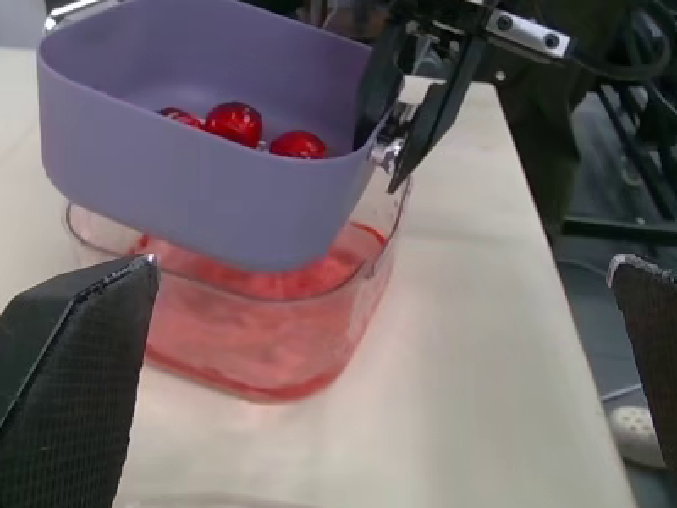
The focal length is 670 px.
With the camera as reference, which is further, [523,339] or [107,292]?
[523,339]

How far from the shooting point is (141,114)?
247 millimetres

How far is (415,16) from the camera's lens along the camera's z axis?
0.885 feet

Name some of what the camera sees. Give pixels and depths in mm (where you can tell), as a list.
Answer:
- purple perforated plastic colander [190,168]: 255 mm
- clear pink-stained basin [275,331]

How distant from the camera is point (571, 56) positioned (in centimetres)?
27.1

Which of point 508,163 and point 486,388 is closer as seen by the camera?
point 486,388

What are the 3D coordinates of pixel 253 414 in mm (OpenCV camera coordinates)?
(-40, 75, 317)

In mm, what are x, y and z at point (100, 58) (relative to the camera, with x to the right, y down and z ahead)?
(-118, -97, 324)

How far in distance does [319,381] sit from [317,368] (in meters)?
0.01

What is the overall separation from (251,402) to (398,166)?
0.13 metres

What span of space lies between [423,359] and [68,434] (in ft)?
0.97

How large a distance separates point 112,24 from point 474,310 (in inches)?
9.79

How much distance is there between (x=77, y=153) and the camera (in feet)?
0.89

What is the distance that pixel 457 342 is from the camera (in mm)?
366

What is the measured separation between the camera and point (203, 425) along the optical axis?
12.12 inches

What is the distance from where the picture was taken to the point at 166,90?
36.7cm

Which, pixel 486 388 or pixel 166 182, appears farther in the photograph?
pixel 486 388

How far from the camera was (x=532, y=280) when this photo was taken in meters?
0.42
